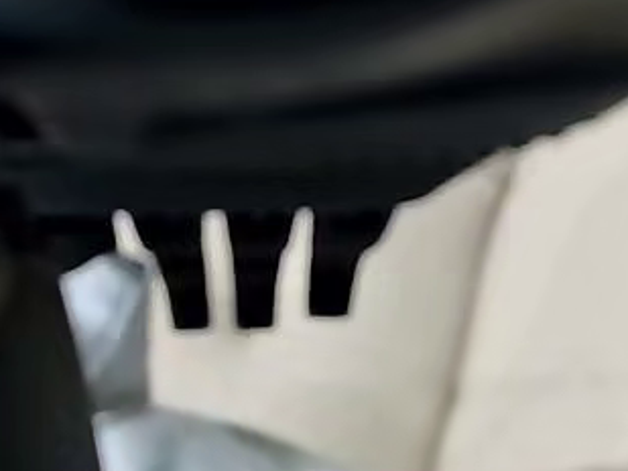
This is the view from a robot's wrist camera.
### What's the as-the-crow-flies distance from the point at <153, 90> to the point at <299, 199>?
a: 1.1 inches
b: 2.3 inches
a

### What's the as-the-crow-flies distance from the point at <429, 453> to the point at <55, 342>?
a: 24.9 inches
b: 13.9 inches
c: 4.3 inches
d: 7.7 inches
b

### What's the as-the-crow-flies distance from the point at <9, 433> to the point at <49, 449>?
0.3 inches.

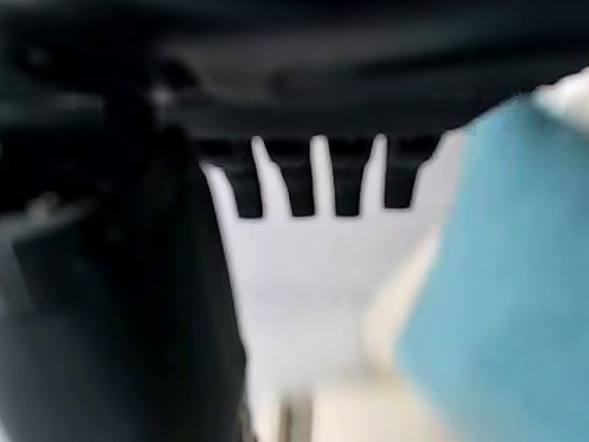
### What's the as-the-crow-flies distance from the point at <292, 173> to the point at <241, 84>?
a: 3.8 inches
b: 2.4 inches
b

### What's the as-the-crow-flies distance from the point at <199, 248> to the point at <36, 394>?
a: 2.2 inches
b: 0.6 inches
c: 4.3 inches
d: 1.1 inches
d

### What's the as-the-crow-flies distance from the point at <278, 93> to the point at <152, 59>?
0.7 inches.

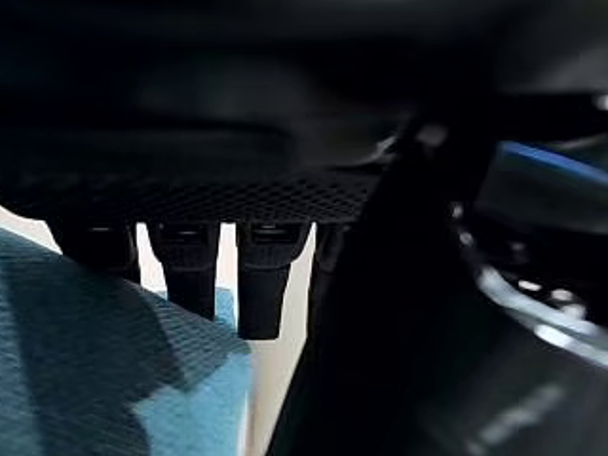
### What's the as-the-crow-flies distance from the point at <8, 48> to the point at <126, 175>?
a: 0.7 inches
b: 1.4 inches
a

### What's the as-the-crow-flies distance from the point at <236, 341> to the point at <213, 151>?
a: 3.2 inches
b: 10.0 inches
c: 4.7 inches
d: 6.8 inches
a

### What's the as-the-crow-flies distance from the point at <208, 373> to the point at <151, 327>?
0.7 inches.

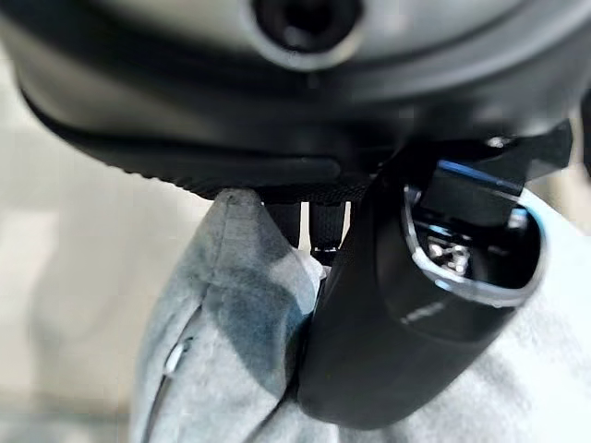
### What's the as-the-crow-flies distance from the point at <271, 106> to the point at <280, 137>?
0.3 inches.

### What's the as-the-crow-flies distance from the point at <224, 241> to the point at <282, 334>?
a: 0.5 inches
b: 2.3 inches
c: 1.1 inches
c

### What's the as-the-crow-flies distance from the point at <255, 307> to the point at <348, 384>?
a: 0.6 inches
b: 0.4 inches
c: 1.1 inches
c

